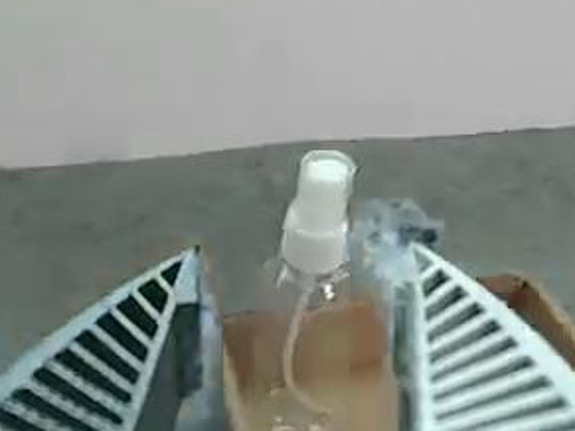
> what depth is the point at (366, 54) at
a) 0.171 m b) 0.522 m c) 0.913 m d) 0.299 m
b
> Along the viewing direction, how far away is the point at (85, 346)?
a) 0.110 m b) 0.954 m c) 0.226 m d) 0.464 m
a
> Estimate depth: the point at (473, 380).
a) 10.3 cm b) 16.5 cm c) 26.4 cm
a
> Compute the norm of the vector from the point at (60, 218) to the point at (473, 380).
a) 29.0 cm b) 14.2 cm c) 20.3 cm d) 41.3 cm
d
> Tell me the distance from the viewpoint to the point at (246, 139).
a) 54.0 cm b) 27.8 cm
a
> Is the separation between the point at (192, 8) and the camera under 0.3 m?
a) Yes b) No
b
